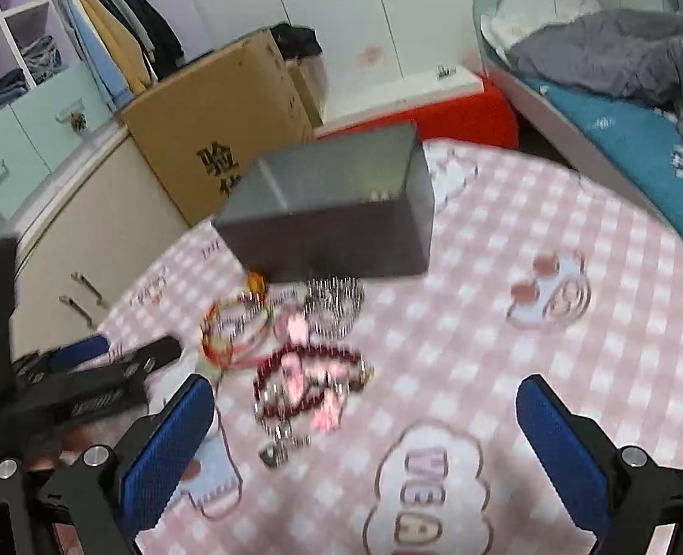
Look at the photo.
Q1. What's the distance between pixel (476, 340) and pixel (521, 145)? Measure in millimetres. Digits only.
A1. 1568

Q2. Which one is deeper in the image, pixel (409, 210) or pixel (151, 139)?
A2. pixel (151, 139)

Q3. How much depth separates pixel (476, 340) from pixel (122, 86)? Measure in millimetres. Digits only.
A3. 740

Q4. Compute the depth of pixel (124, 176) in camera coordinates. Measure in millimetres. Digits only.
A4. 919

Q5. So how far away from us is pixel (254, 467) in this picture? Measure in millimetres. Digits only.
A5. 194

